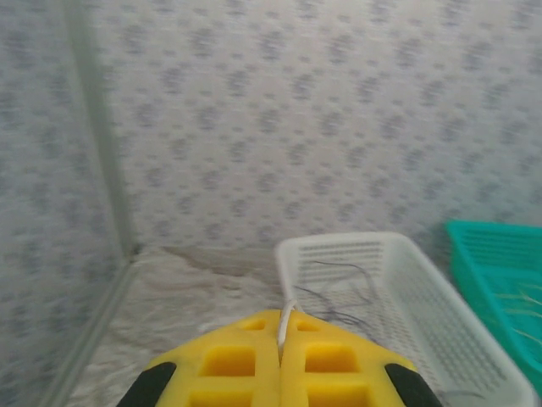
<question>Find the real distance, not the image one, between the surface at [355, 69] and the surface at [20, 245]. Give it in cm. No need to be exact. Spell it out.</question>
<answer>fifty-eight centimetres</answer>
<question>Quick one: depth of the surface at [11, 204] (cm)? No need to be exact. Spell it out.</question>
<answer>forty-three centimetres</answer>
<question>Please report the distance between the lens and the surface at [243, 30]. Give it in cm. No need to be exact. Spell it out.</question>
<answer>fifty-five centimetres</answer>
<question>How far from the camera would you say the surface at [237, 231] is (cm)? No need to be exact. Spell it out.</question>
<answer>seventy-five centimetres</answer>
